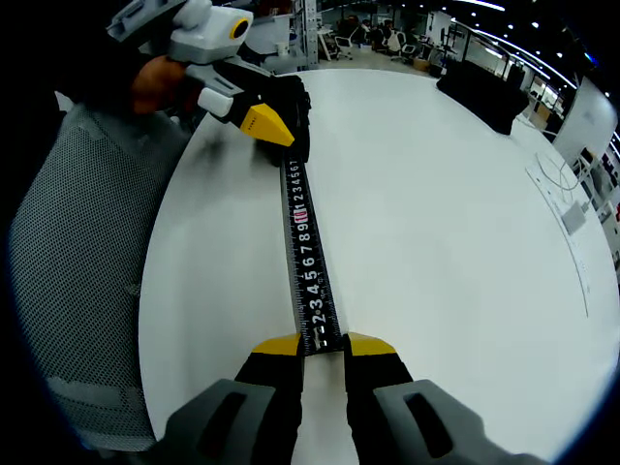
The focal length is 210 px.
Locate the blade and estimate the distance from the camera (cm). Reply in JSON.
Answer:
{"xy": [307, 262], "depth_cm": 13.6}

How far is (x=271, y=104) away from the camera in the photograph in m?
0.175

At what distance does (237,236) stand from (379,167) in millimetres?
155

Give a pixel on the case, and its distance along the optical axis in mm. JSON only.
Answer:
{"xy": [295, 108], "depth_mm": 165}

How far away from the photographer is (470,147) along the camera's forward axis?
226 mm

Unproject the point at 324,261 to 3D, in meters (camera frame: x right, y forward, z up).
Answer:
(0.004, 0.136, -0.015)

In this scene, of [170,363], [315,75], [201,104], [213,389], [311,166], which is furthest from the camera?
[315,75]

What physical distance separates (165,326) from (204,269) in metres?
0.065

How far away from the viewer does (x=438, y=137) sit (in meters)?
0.234

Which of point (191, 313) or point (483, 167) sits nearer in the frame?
point (191, 313)

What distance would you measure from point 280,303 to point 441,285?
12.1cm

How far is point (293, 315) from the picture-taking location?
0.133 meters

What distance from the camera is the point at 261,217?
0.175 metres

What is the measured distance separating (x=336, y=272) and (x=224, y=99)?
0.570ft

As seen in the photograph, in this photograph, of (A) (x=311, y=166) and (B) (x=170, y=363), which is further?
(A) (x=311, y=166)

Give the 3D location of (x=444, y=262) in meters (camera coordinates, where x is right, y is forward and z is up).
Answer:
(0.103, 0.144, -0.019)

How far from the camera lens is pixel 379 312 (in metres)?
0.130

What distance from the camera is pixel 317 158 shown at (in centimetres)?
21.0

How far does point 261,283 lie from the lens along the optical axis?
0.145m
